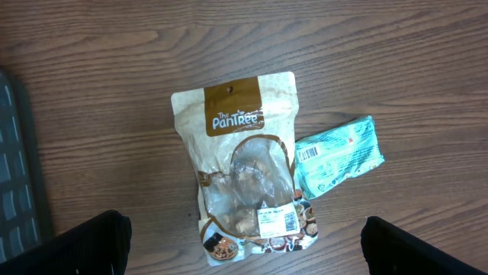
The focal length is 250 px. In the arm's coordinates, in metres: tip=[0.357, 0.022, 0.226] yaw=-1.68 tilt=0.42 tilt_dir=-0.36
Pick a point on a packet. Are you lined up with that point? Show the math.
Packet: pixel (234, 115)
Where the gripper would land: (225, 158)
Error right in the image ≈ 0.010 m
Error up in the image ≈ 0.050 m
Image right, in the arm's axes = (cos(yaw), sin(yaw)) = (cos(-1.68), sin(-1.68)) = (-0.109, -0.994)
Image up, in the arm's axes = (-sin(yaw), cos(yaw)) = (0.994, -0.109)
Move = error right × image right + error up × image up = 0.010 × (-0.109, -0.994) + 0.050 × (0.994, -0.109) = (0.049, -0.015) m
New position = tip + move = (0.357, 0.022) + (0.049, -0.015) = (0.406, 0.007) m
Distance to move = √(0.049² + (-0.015)²) = 0.051 m
Lined up (within 0.02 m)? 0.051 ≥ 0.02, so no
